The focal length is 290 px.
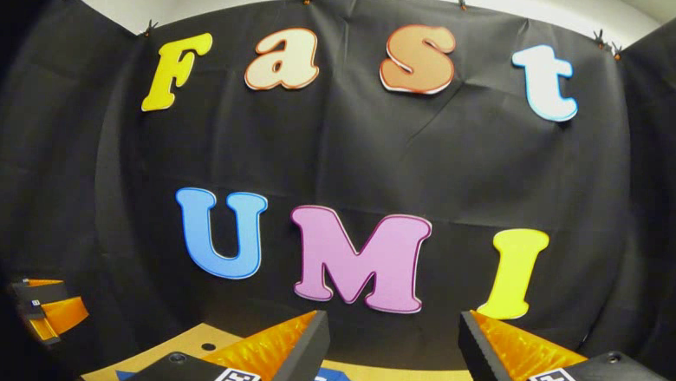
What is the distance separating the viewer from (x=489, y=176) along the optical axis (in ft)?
1.881

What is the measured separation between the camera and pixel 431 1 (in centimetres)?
58.1

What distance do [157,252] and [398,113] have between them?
99.0cm

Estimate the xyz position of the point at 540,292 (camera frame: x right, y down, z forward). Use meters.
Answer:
(0.536, 0.326, 0.559)

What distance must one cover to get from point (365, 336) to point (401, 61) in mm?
863

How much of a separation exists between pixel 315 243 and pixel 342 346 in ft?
1.328

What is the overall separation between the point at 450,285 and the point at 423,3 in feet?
2.877

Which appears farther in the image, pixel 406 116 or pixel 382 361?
pixel 382 361

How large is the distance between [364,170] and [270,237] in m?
0.330

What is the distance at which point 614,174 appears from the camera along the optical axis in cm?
47.7

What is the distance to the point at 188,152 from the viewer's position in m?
0.778

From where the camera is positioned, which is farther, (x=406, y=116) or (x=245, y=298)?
(x=245, y=298)

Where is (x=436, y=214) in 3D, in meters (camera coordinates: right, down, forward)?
(0.227, 0.065, 0.612)

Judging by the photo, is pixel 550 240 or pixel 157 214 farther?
pixel 157 214

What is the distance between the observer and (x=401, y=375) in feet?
2.229

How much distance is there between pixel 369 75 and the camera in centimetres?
63.0

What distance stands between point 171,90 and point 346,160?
2.262 ft

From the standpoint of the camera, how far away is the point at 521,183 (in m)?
0.556

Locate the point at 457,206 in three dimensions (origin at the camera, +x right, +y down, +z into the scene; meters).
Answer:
(0.275, 0.044, 0.598)

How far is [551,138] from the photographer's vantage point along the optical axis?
52.5cm

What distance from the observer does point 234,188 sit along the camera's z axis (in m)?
0.750
